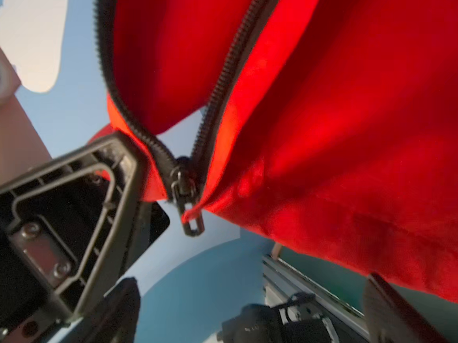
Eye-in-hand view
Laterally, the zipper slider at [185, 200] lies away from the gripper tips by 25 mm to the left.
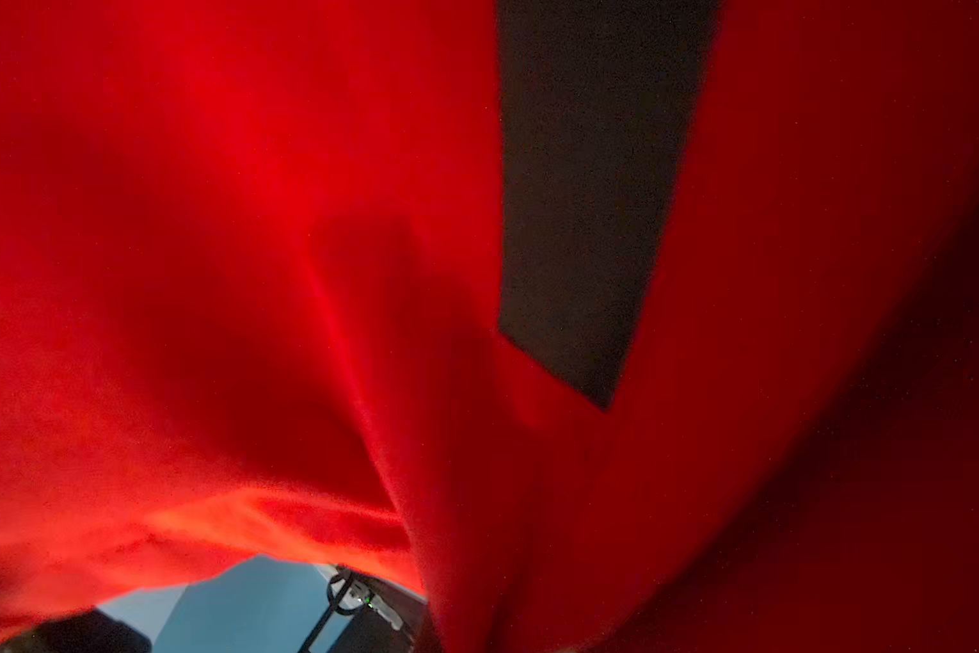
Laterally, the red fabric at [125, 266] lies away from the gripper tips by 43 mm to the left.
